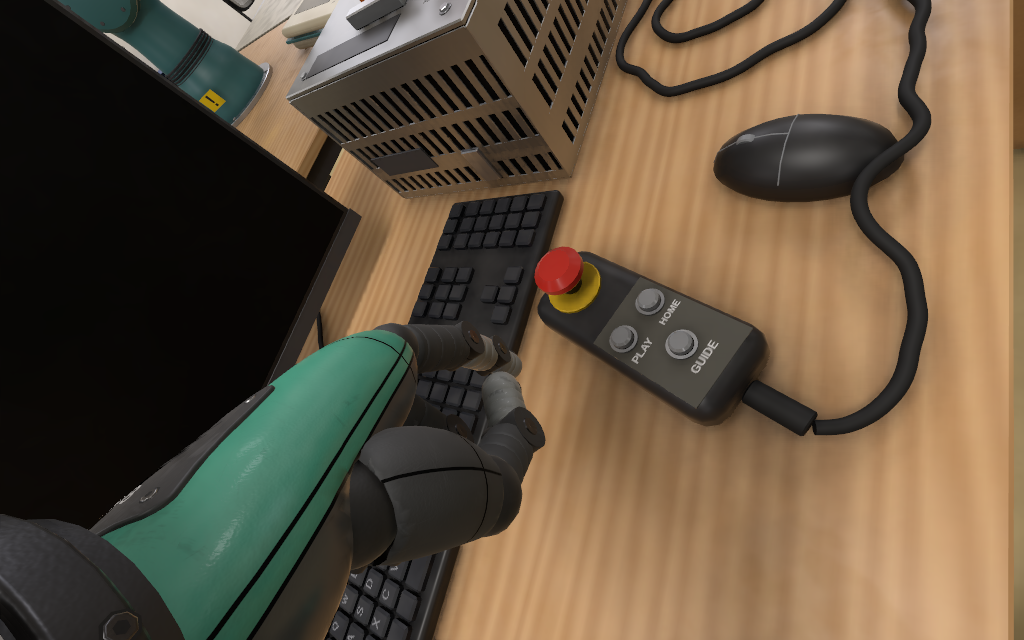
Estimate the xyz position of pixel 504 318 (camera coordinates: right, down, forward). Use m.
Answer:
(-0.006, -0.001, 0.386)

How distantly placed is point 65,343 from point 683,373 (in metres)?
0.45

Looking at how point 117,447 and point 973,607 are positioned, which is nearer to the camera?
point 973,607

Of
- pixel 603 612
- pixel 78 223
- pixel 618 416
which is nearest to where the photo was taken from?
pixel 603 612

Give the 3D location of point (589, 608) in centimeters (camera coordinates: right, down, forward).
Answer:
(4.8, 18.0, 28.2)

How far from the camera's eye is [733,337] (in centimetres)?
26.0

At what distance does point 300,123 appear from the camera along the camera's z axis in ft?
3.08

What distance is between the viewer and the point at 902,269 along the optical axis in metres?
0.25

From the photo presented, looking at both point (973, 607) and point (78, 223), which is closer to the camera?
point (973, 607)

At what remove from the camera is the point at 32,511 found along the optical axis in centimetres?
33.6

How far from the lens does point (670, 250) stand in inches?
13.83

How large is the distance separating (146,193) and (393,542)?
0.42m

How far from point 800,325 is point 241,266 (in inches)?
18.50

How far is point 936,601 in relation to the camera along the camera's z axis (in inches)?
8.10

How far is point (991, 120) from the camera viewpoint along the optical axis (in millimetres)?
270

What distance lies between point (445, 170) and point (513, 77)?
0.565ft

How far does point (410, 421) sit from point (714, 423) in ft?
0.63

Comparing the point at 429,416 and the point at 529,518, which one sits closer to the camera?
the point at 429,416

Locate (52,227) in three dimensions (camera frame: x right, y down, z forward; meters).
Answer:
(-0.338, -0.068, 0.333)

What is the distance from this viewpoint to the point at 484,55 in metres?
0.33

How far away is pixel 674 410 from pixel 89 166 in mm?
469

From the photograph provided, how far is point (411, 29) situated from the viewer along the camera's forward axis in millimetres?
352

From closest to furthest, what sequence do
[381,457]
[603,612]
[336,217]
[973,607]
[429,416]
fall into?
[381,457] < [429,416] < [973,607] < [603,612] < [336,217]
